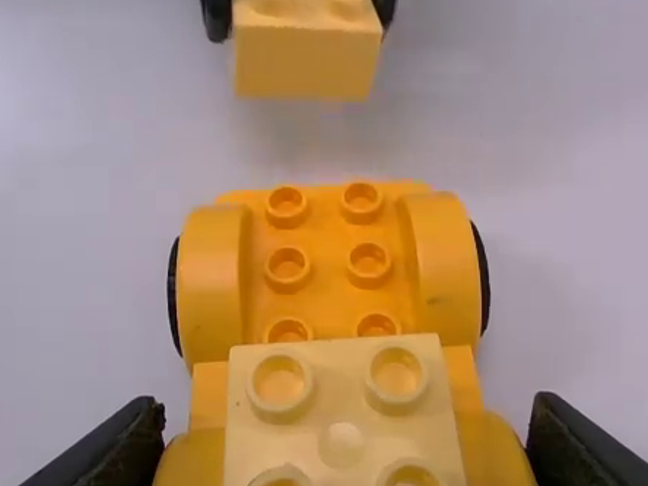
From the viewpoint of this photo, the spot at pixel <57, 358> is 13.1 cm away.
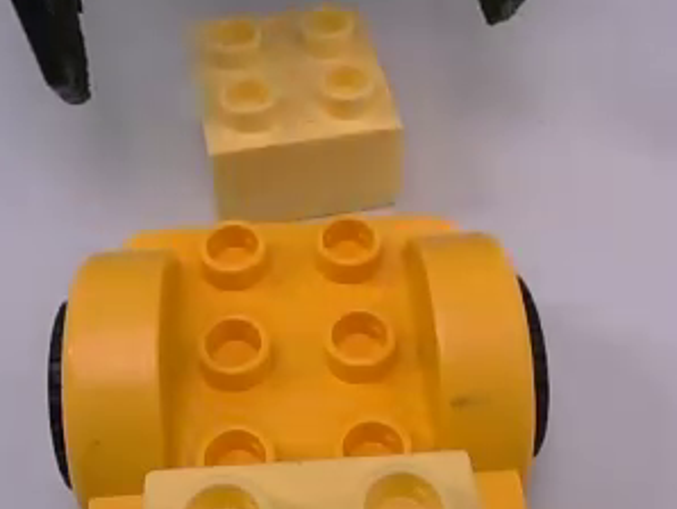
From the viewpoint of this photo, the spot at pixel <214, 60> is 15.6 cm away.
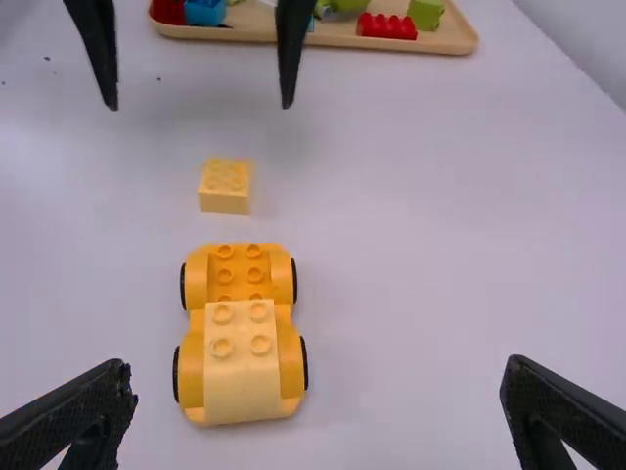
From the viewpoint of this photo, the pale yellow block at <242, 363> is 16.2 cm away.
